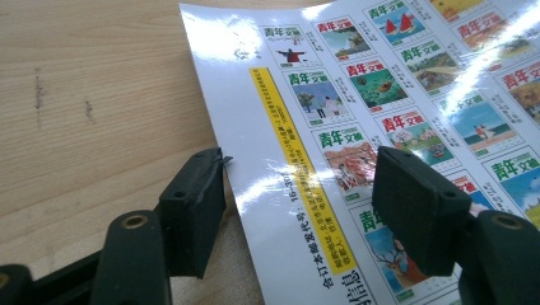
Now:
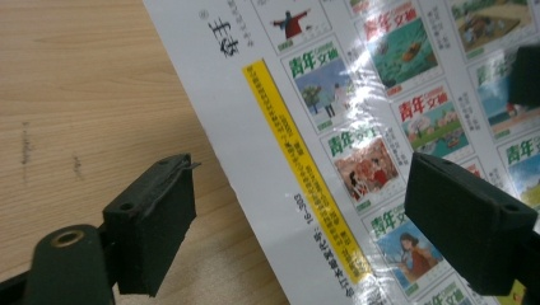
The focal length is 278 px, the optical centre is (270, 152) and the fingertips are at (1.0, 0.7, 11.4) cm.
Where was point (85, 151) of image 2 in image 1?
[97, 96]
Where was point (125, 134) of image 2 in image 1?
[136, 78]
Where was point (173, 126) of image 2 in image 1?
[185, 69]
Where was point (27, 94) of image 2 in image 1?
[38, 41]
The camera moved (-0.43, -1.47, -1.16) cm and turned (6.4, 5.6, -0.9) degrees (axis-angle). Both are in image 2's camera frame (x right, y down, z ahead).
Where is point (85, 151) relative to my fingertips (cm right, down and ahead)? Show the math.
Same point in image 1: (97, 96)
Lens distortion: small
Without the rotation = (97, 96) rotated by (-6.4, -5.6, 0.9) degrees = (61, 122)
Parallax in y = 122 - 151 = -29 px
Pixels from centre = 122 - 152 = -30 px
Depth = (focal length * move down - pixels from centre * move ahead) / parallax = (278 * (-1.47) - (-30) * (-1.16)) / (-29) = (-408.66 - 34.8) / (-29) = -443.46 / (-29) = 15.3 cm
Right of the camera = (x - centre x) * depth / focal length = (85 - 270) * 15.3 / 278 = -10.2 cm
Down from the camera = (y - centre y) * depth / focal length = (151 - 152) * 15.3 / 278 = -0.1 cm
From the fingertips = (right, down, depth) - fingertips = (-10.2, -0.1, 15.3) - (1.0, 0.7, 11.4) = (-11.2, -0.8, 3.9) cm
Would the fingertips close on that exact spot? no
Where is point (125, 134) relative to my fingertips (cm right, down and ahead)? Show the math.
Same point in image 1: (136, 78)
Lens distortion: small
Without the rotation = (136, 78) rotated by (-6.4, -5.6, 0.9) degrees = (106, 105)
Parallax in y = 105 - 134 = -29 px
Pixels from centre = 105 - 152 = -47 px
Depth = (focal length * move down - pixels from centre * move ahead) / parallax = (278 * (-1.47) - (-47) * (-1.16)) / (-29) = (-408.66 - 54.52) / (-29) = -463.18 / (-29) = 16.0 cm
Right of the camera = (x - centre x) * depth / focal length = (125 - 270) * 16.0 / 278 = -8.3 cm
Down from the camera = (y - centre y) * depth / focal length = (134 - 152) * 16.0 / 278 = -1.0 cm
From the fingertips = (right, down, depth) - fingertips = (-8.3, -1.0, 16.0) - (1.0, 0.7, 11.4) = (-9.3, -1.7, 4.6) cm
Would the fingertips close on that exact spot? no
